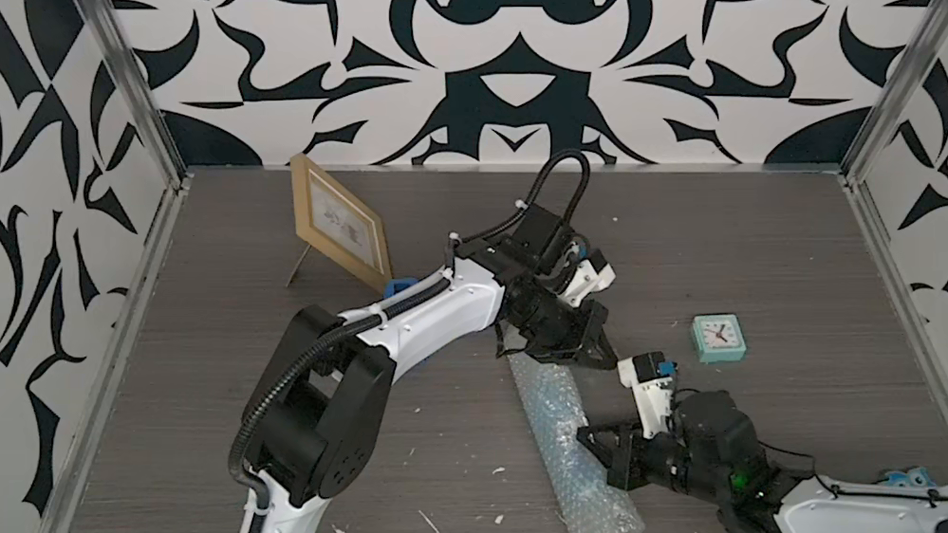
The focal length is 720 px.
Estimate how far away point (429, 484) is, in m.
0.89
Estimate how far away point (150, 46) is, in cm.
107.8
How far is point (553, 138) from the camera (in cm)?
123.8
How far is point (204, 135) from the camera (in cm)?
121.9
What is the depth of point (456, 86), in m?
1.14
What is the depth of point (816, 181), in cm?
125.1
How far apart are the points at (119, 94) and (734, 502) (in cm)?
101.3
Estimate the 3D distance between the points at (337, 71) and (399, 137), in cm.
15.5
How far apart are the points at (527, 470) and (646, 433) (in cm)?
18.7
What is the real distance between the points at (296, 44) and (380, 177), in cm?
27.3
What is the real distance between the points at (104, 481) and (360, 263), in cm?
42.2
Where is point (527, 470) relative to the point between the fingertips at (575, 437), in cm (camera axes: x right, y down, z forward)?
-5.6, 5.0, 3.2
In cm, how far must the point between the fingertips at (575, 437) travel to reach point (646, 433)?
11.2
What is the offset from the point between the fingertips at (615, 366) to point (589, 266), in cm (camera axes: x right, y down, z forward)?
-3.4, -12.3, -1.7
